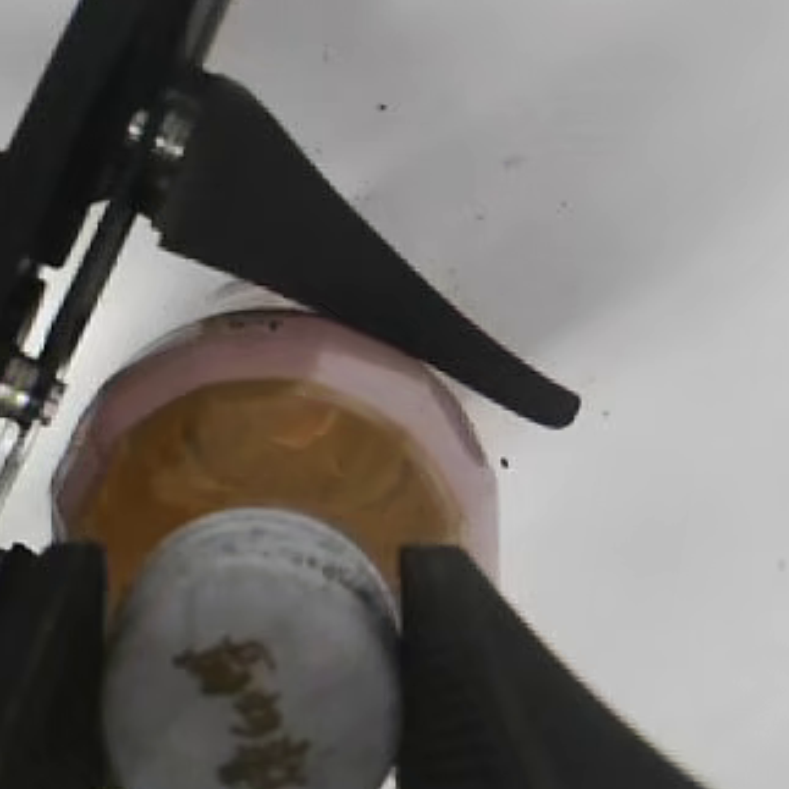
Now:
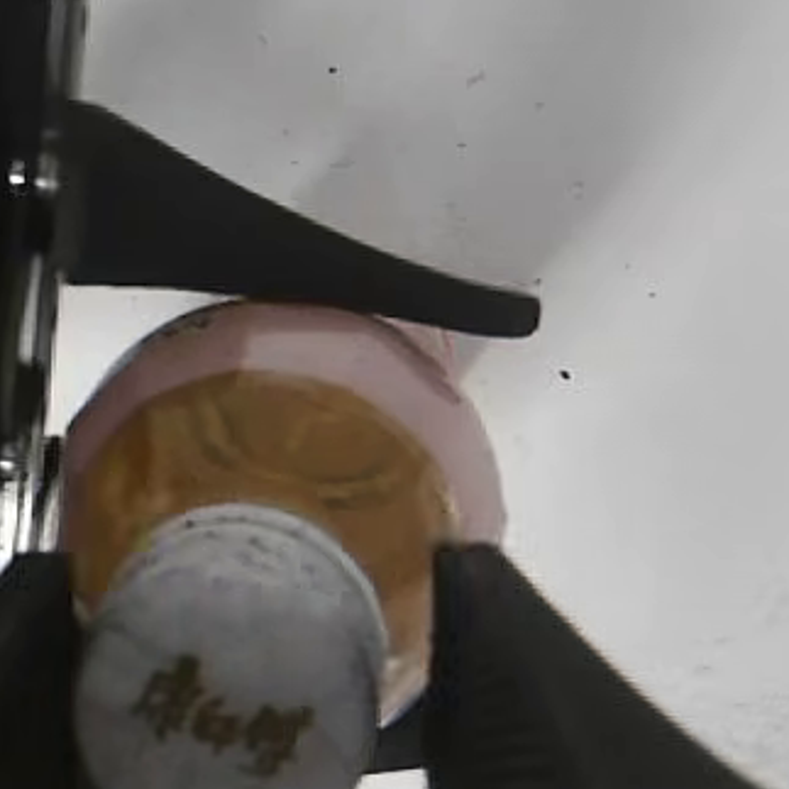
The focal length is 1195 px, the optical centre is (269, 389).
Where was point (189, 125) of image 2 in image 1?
hidden
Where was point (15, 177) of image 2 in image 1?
[135, 128]
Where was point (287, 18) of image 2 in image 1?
[355, 43]
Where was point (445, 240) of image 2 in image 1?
hidden
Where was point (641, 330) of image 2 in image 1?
[588, 442]
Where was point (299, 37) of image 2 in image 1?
[361, 65]
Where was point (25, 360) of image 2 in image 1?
[82, 310]
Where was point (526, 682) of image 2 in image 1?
on the gripper
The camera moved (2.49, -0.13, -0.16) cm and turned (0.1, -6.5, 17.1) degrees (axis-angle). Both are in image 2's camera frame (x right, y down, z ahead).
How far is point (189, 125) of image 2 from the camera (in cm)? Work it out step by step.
Same point in image 1: hidden, so can't triangulate
Depth ≈ 31.5 cm
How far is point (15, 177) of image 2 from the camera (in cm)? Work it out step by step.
Same point in image 1: (135, 128)
Lens distortion: small
Without the rotation = (135, 128) rotated by (-0.1, 6.5, -17.1) degrees = (200, 163)
Disparity in x = 200 - 15 = 185 px
Pixels from centre = 200 - 269 = -69 px
Depth = (focal length * move right - pixels from centre * move ahead) / disparity = (1195 * 2.49 - (-69) * (-0.16)) / 185 = (2975.55 - 11.04) / 185 = 2964.51 / 185 = 16.0 cm
